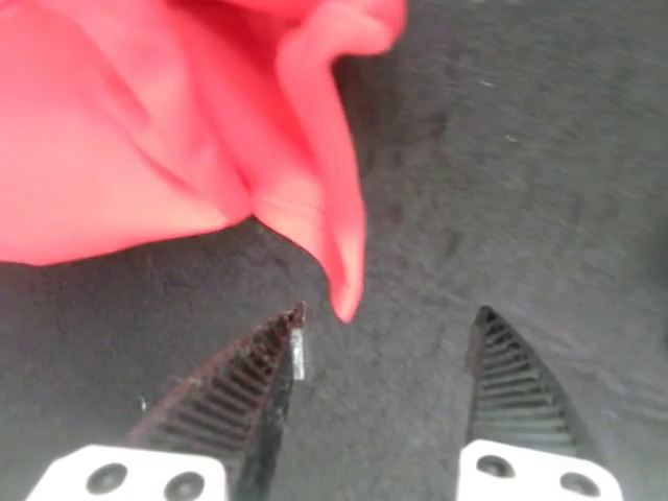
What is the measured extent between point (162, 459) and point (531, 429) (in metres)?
0.065

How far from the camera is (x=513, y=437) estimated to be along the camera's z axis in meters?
0.086

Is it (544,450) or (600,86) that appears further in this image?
(600,86)

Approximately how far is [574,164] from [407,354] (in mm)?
99

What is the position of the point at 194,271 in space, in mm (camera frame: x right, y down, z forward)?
(-54, 12, 193)

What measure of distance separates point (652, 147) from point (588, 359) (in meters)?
0.088

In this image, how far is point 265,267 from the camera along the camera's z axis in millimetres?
192

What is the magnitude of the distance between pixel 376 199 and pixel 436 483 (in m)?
0.135

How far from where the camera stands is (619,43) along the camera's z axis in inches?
6.53

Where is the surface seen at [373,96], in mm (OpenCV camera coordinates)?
(16, -53, 173)

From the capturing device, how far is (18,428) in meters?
0.215

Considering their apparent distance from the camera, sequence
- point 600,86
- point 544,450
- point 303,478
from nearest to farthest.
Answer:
point 544,450 → point 600,86 → point 303,478

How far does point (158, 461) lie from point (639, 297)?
0.191 m

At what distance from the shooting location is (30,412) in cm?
21.3

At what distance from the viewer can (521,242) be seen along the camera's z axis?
7.35 inches

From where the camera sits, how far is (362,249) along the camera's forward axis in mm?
188

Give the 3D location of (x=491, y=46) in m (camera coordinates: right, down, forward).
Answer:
(0.057, -0.069, 0.167)

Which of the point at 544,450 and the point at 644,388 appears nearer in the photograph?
the point at 544,450

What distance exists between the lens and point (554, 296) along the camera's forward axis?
193mm

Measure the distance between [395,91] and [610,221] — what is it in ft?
0.318

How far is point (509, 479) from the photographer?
7.6 cm

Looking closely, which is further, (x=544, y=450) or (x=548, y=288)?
(x=548, y=288)

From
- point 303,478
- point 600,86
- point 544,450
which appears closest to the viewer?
point 544,450
